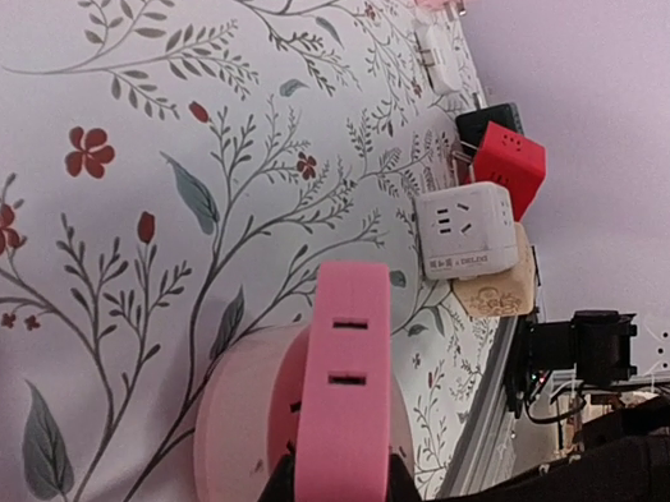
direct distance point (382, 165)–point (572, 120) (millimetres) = 462
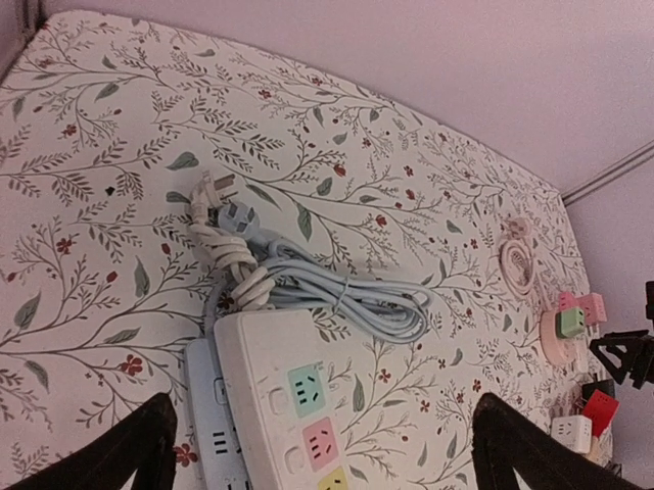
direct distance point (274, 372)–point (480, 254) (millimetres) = 371
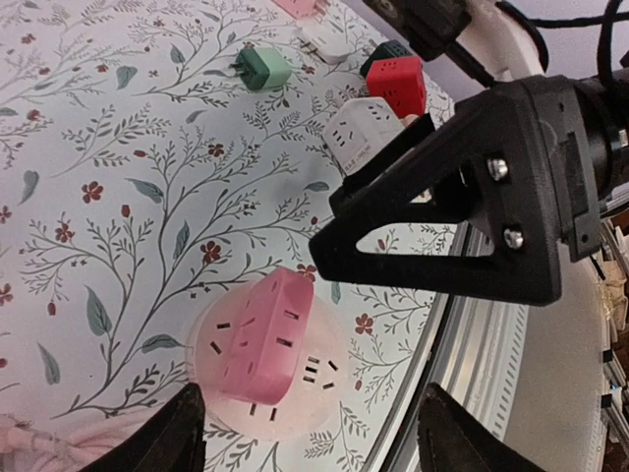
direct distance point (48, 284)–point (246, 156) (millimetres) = 181
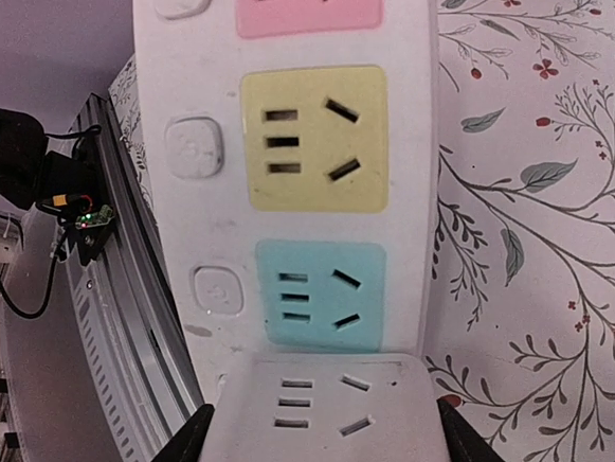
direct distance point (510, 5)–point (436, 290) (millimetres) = 188
